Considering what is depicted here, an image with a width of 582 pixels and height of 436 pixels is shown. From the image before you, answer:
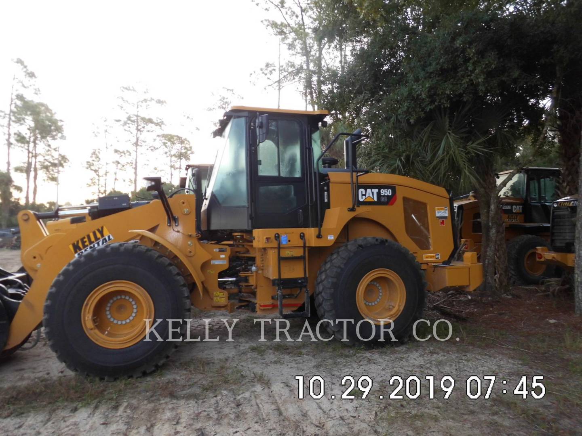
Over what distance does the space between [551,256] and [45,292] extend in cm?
759

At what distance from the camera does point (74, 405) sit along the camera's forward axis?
333 centimetres

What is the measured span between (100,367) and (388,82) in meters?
6.62

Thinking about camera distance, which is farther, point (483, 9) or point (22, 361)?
point (483, 9)

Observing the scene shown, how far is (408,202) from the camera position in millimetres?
5223

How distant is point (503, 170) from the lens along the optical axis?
13961mm

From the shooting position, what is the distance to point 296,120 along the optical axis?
485 cm

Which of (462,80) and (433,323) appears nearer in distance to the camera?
(433,323)

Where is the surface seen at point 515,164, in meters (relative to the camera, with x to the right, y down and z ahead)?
(4.32, -1.02, 8.01)

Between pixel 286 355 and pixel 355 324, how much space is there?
2.72 ft

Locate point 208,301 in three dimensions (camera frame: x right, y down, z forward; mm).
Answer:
(-917, 926, 4625)

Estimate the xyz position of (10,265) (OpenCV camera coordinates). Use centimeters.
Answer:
(-876, 148, 1304)

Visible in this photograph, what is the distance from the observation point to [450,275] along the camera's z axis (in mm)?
5152

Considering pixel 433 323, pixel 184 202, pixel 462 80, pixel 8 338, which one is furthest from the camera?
pixel 462 80

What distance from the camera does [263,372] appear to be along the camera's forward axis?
13.4 feet

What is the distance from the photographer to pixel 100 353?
3.75 m

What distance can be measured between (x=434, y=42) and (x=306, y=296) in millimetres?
4925

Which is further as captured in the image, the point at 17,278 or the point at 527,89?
the point at 527,89

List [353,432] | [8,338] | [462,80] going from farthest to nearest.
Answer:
[462,80] → [8,338] → [353,432]

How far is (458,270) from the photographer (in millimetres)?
5184

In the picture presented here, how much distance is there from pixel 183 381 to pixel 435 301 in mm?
4791

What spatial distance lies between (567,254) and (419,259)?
3.64 metres

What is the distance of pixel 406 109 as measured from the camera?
7.19 meters
